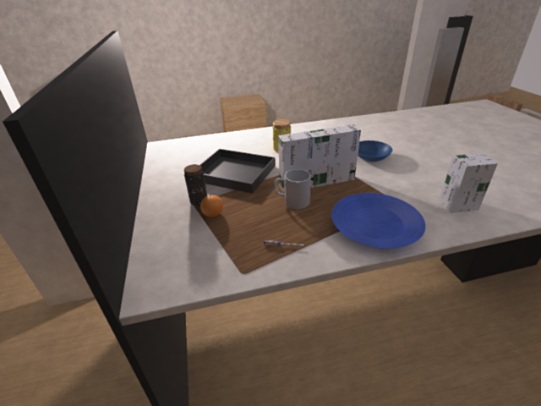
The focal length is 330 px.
How far does the tray at [237, 169] lie from the point of view of this shot? (in meters)
=> 1.283 metres
distance from the box at [320, 154] to the tray at [237, 169]? (in meters)
=> 0.357 metres
Tell me if pixel [212, 167] is beyond 2 metres from the camera. (Y/N)
=> N
